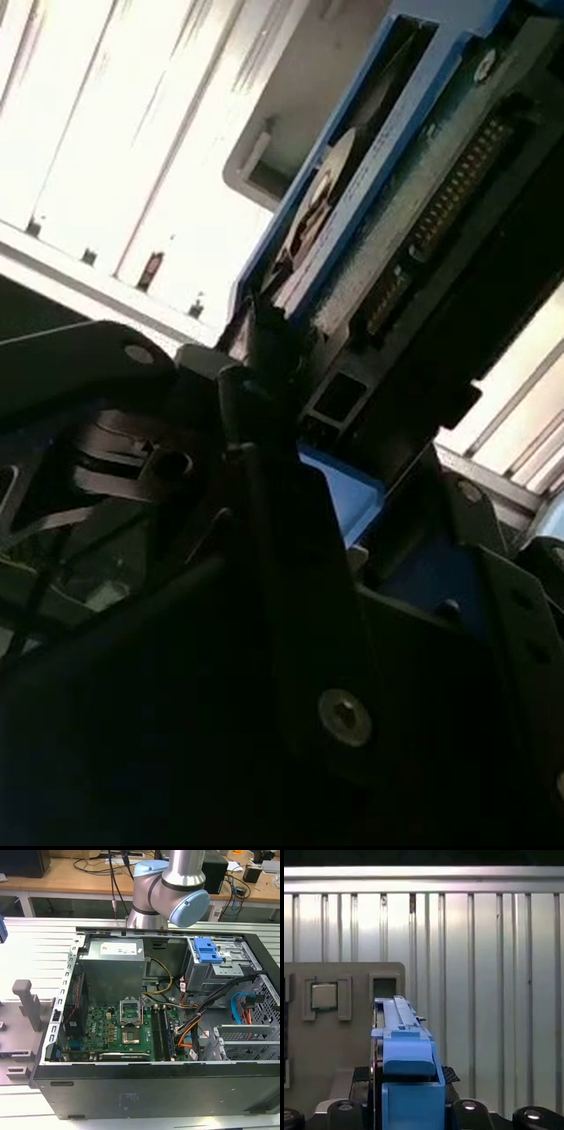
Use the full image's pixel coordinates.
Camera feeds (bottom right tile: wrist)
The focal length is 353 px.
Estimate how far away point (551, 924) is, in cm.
48.6
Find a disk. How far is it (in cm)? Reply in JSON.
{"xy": [404, 1059], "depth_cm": 12.2}
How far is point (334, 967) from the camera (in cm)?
46.9
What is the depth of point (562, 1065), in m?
0.481
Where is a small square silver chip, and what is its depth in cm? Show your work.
Position in the image: (326, 994)
Endpoints: (323, 983), (323, 1009)
Size in pixels = 1009 - 983 = 26 px
Physical size ~ 3.5 cm
Distance = focal length * physical size / size in pixels = 353 * 3.5 / 26 = 47.5 cm
